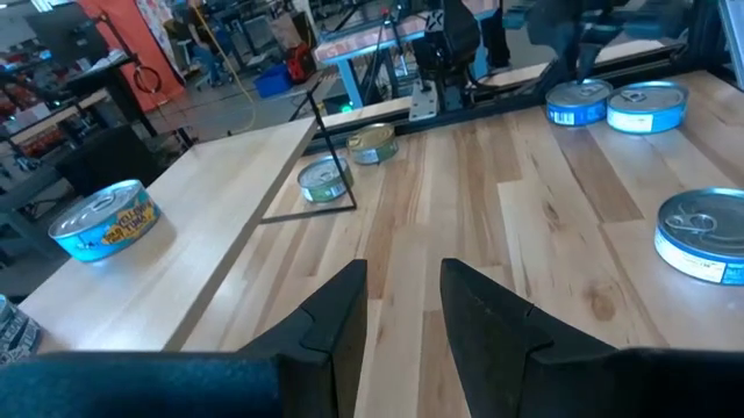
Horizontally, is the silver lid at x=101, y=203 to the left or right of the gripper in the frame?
Left.

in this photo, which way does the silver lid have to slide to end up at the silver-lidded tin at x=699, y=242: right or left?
Right.

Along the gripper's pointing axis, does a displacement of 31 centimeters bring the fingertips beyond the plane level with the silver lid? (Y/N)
Y.

